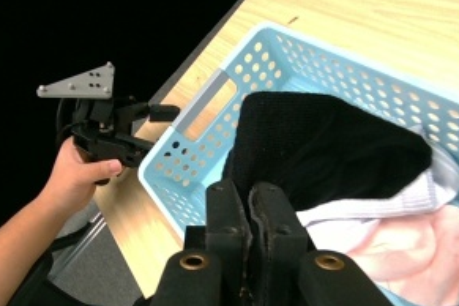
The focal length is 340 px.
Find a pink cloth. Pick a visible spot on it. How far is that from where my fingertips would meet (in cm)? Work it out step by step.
Where the fingertips would meet: pixel (237, 205), depth ≈ 11.2 cm
Pink cloth: pixel (421, 254), depth ≈ 25.4 cm
Forward = object depth - fingertip depth = 25.4 - 11.2 = 14.2 cm
Right of the fingertips ≈ 14.9 cm
Down from the fingertips ≈ 4.5 cm
Distance = sqrt(forward^2 + right^2 + down^2) = sqrt(14.2^2 + 14.9^2 + 4.5^2) = 21.1 cm
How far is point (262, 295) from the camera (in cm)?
8.2
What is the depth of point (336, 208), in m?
0.296
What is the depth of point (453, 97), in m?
0.220
